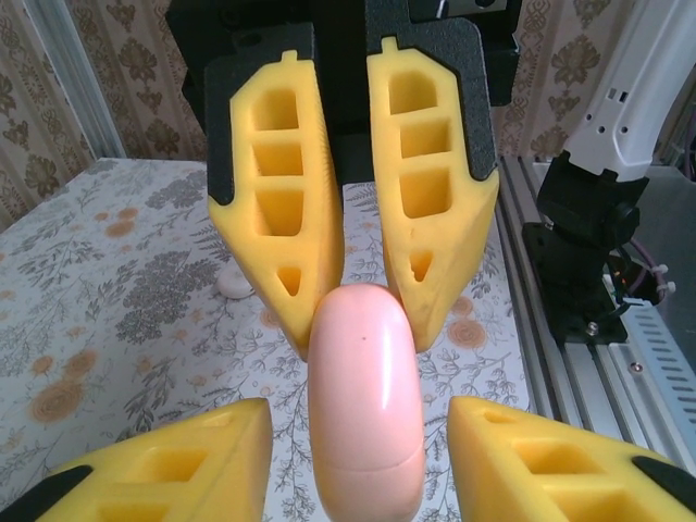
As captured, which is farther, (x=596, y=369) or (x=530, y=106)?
(x=530, y=106)

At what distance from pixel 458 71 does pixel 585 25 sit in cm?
66.4

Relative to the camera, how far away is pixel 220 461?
6.5 cm

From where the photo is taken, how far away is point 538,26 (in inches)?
23.90

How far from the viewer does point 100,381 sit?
40.7 centimetres

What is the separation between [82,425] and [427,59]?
424mm

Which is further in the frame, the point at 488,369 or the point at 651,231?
the point at 651,231

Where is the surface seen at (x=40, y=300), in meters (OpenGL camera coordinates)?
(-0.368, -0.046, -0.497)

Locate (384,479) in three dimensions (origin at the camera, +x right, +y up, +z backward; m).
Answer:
(0.005, -0.035, -0.068)

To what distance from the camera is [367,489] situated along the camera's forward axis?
0.222ft

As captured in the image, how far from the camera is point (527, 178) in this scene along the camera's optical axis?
26.65 inches

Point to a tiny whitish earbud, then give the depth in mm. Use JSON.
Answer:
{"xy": [231, 285], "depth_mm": 487}

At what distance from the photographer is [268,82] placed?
97mm

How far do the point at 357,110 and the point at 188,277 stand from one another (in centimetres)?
44.3

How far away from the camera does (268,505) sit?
0.318 metres

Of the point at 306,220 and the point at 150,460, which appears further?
the point at 306,220

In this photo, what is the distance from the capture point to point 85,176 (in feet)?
2.408

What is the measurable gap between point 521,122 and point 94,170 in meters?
0.747
